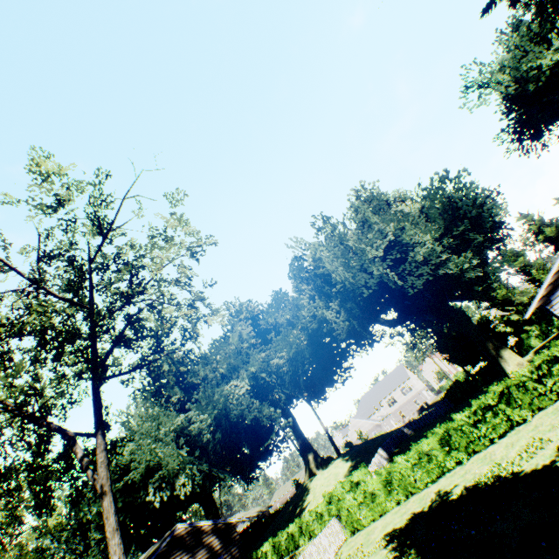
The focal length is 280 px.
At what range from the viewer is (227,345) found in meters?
41.8

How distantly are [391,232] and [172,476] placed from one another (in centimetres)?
3106

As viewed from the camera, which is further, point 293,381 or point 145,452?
point 293,381

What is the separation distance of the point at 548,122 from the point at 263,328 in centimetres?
4047

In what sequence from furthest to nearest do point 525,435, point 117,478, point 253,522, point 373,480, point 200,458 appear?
1. point 253,522
2. point 200,458
3. point 117,478
4. point 373,480
5. point 525,435

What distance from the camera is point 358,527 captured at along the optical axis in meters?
17.7

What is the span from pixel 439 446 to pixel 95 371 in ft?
64.1

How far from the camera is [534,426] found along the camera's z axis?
43.2 ft

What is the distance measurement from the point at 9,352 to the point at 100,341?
12.7 ft

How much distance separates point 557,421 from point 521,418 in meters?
3.05

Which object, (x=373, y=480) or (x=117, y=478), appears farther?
(x=117, y=478)

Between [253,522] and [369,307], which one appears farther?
[253,522]

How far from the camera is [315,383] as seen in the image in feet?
142

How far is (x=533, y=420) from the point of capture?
13.9m

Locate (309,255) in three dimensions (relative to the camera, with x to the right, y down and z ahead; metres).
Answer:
(3.62, -2.89, 33.59)

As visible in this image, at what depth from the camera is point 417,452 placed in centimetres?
1666

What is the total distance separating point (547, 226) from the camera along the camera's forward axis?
39.4m

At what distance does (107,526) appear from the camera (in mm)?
11883

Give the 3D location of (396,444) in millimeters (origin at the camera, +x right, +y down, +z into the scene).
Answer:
(13715, 19365, 32875)

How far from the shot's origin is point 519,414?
14547mm

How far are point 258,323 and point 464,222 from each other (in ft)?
120

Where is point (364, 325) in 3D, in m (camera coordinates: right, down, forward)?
(8.60, 4.63, 28.23)

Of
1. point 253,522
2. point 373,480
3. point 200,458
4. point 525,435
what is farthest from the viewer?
point 253,522
